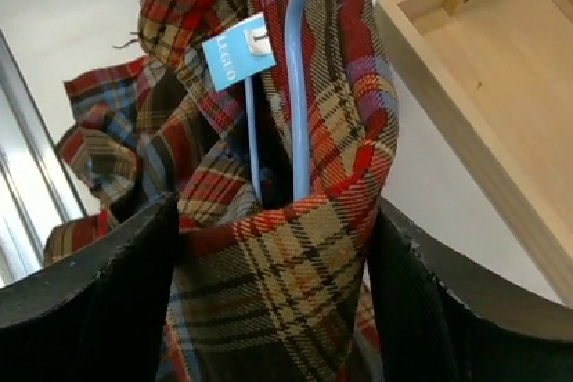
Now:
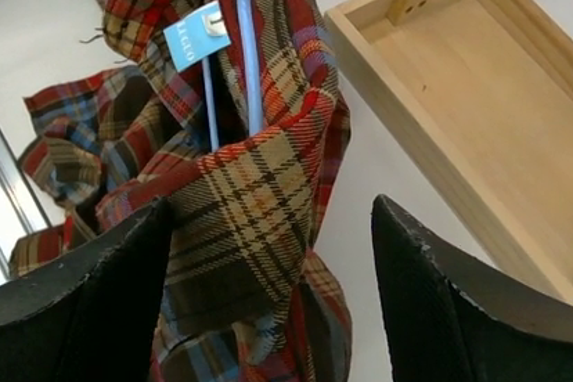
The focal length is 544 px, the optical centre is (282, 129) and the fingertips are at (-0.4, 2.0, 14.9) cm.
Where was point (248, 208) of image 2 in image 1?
[287, 286]
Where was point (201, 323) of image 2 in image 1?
out of view
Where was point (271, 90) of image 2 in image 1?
[320, 129]
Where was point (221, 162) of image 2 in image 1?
[257, 231]
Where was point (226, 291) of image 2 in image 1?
[260, 374]
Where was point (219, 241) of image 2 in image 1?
[253, 318]
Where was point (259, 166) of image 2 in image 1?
[300, 240]
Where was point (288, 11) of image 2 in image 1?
[342, 35]
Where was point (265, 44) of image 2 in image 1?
[314, 73]
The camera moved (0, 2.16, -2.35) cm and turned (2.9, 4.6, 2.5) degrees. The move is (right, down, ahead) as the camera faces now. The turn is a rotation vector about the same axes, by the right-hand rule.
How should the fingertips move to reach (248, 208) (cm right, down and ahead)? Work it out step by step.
Same point in image 1: (287, 286)
Lens distortion: small
Without the rotation = (287, 286) rotated by (-2.9, -4.6, -2.5) degrees = (251, 317)
Disparity in y = 317 - 208 = 109 px
Pixels from centre = 317 - 129 = 188 px
Depth = (focal length * move down - pixels from centre * move ahead) / disparity = (544 * 2.16 - 188 * (-2.35)) / 109 = (1175.04 - (-441.8)) / 109 = 1616.84 / 109 = 14.8 cm
Right of the camera = (x - centre x) * depth / focal length = (248 - 282) * 14.8 / 544 = -0.9 cm
Down from the camera = (y - centre y) * depth / focal length = (208 - 129) * 14.8 / 544 = 2.1 cm
From the fingertips = (right, down, depth) - fingertips = (-0.9, 2.1, 14.8) - (-0.4, 2.0, 14.9) = (-0.5, 0.1, -0.1) cm
Is that point where the fingertips would close? yes
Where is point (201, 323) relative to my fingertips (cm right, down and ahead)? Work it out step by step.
Same point in image 1: out of view, so can't triangulate
Estimated depth ≈ 15.3 cm
Right of the camera = (x - centre x) * depth / focal length = (201 - 282) * 15.3 / 544 = -2.3 cm
Down from the camera = (y - centre y) * depth / focal length = (323 - 129) * 15.3 / 544 = 5.5 cm
From the fingertips = (right, down, depth) - fingertips = (-2.3, 5.5, 15.3) - (-0.4, 2.0, 14.9) = (-1.9, 3.5, 0.4) cm
Is that point where the fingertips would close? no
